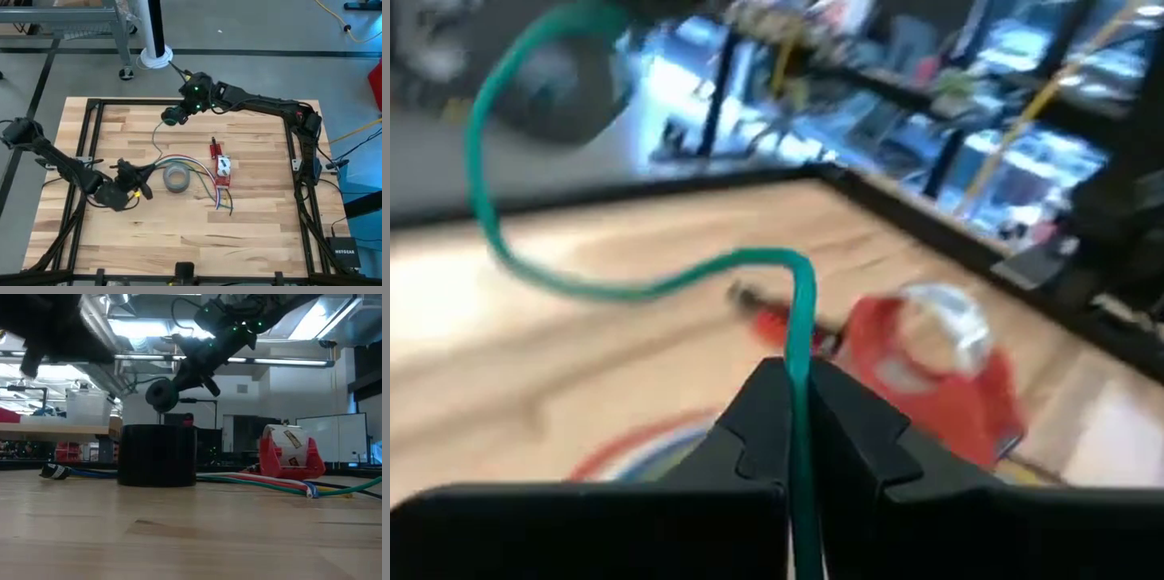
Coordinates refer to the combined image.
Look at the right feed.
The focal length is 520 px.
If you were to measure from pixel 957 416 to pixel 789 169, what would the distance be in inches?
19.11

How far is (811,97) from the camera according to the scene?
352.6cm

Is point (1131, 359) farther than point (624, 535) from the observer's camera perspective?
Yes

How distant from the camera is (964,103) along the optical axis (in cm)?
189.8

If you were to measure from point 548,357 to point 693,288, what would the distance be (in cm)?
14.8

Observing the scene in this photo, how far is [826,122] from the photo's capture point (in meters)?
3.532

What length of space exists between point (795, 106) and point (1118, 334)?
328.4 centimetres

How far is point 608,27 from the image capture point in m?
0.243

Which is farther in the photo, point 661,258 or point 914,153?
point 914,153

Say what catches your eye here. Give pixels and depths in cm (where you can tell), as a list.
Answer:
- spool (559, 81): 24.6 cm
- green cord (799, 331)

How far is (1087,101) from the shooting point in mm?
932

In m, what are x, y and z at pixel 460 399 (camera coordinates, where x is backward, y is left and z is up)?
(-0.278, 0.178, -0.061)

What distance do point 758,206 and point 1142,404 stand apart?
44.7cm

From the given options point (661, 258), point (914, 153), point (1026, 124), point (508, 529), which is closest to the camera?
point (508, 529)

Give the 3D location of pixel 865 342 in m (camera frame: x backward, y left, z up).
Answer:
(-0.390, -0.064, -0.039)

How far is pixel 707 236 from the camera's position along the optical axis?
532mm

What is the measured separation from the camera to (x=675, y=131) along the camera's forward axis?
3.295 metres

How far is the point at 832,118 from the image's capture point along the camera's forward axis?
349.1 cm
